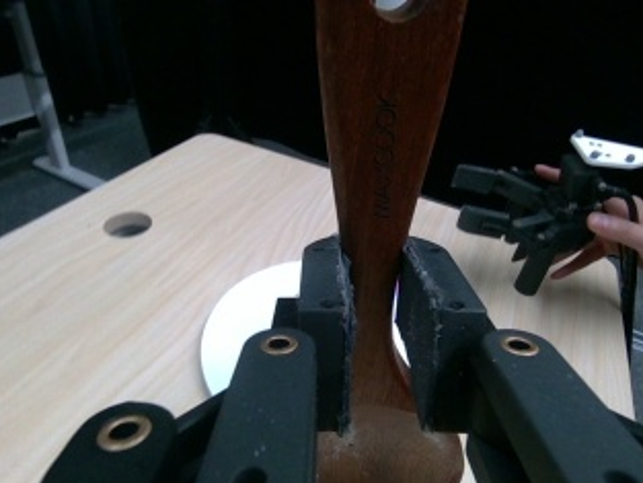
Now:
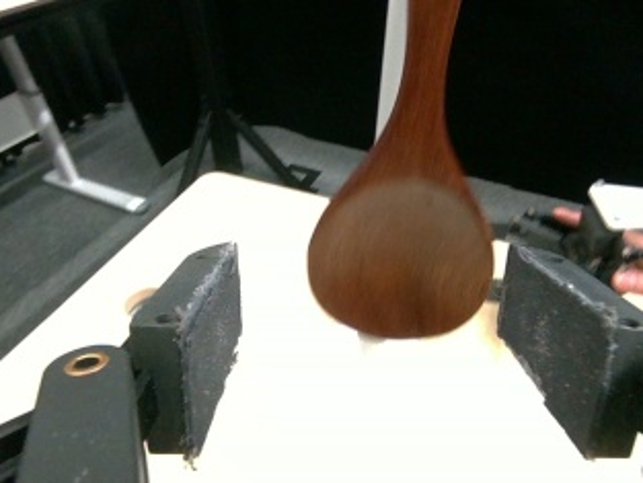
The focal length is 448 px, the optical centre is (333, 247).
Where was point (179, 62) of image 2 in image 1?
[187, 64]
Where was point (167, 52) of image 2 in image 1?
[177, 52]
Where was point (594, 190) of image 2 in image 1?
[575, 137]
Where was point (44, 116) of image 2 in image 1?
[45, 99]
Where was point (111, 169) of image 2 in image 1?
[104, 162]
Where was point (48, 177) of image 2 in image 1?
[38, 162]
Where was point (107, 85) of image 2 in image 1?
[112, 85]
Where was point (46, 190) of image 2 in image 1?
[34, 173]
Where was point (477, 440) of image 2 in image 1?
hidden
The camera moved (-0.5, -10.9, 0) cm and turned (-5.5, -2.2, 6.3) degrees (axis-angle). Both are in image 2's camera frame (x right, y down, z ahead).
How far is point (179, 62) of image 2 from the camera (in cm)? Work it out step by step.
Same point in image 1: (187, 64)
Lens distortion: small
Corrected for the turn = (187, 64) rotated by (5.5, 2.2, -6.3) degrees = (178, 32)
Shift in y = 32 - 62 = -30 px
Pixels from centre = 32 - 247 = -215 px
Depth = (focal length * move down - pixels from centre * move ahead) / shift = (448 * (-10.9) - (-215) * 0) / (-30) = (-4883.2 - 0) / (-30) = -4883.2 / (-30) = 162.8 cm
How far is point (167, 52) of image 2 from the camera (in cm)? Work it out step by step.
Same point in image 1: (177, 52)
Lens distortion: small
Corrected for the turn = (177, 52) rotated by (5.5, 2.2, -6.3) degrees = (166, 20)
Shift in y = 20 - 52 = -32 px
Pixels from centre = 20 - 247 = -227 px
Depth = (focal length * move down - pixels from centre * move ahead) / shift = (448 * (-10.9) - (-227) * 0) / (-32) = (-4883.2 - 0) / (-32) = -4883.2 / (-32) = 152.6 cm
